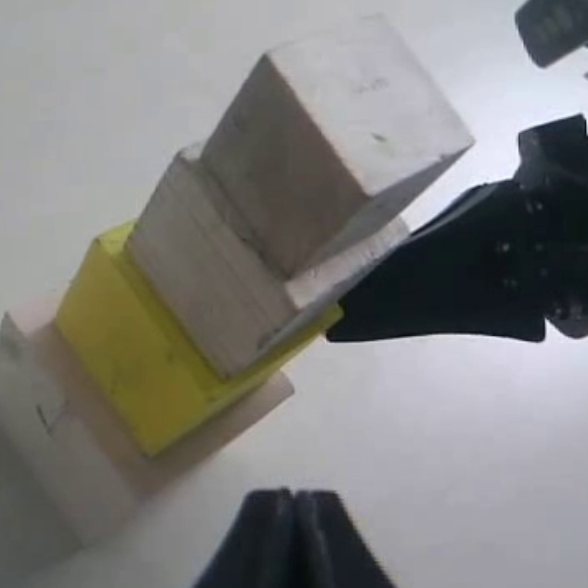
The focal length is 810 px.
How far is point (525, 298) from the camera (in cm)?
27.4
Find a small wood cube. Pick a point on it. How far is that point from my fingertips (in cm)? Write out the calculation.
Where the fingertips would meet: at (303, 551), depth ≈ 12.0 cm
Small wood cube: at (340, 130), depth ≈ 17.0 cm
Forward = object depth − fingertip depth = 17.0 − 12.0 = 5.0 cm
Right of the fingertips ≈ 0.8 cm
Down from the fingertips ≈ -7.4 cm
Straight-line distance = √(forward² + right² + down²) = √(5.0² + 0.8² + (-7.4)²) = 9.0 cm
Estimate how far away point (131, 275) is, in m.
0.235
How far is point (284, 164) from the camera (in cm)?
17.9
